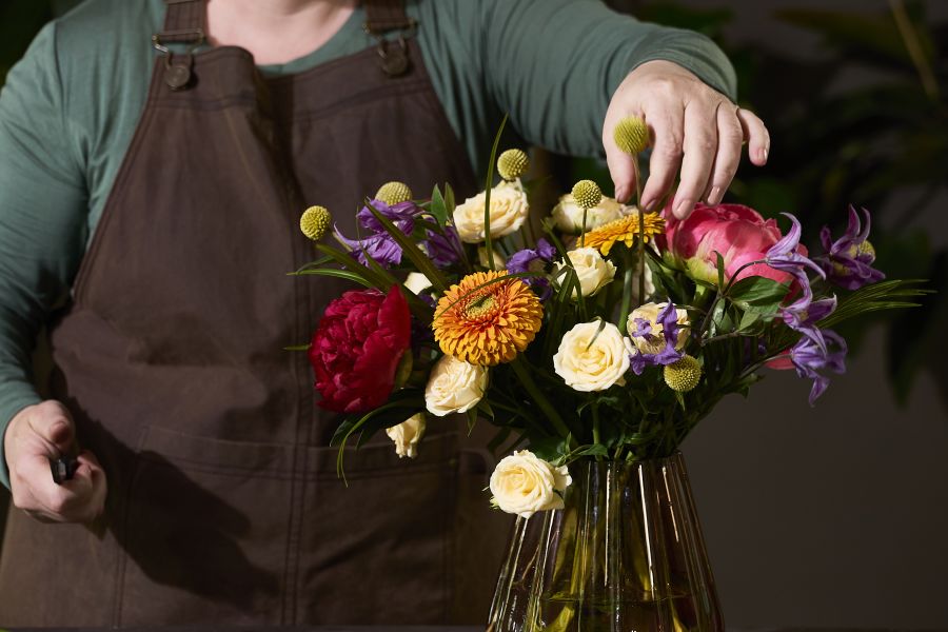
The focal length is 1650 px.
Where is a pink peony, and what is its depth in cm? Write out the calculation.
Position in the image: (724, 240)
Endpoints: (665, 235), (806, 252)
Size in pixels = √((806 - 665)² + (252 - 235)²) = 142 px
Physical size ≈ 11.5 cm
Distance from the camera = focal length · physical size / size in pixels = 1650 · 11.5 / 142 = 133.6 cm
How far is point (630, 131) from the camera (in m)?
1.34
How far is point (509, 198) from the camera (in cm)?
141.4
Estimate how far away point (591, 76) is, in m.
1.84
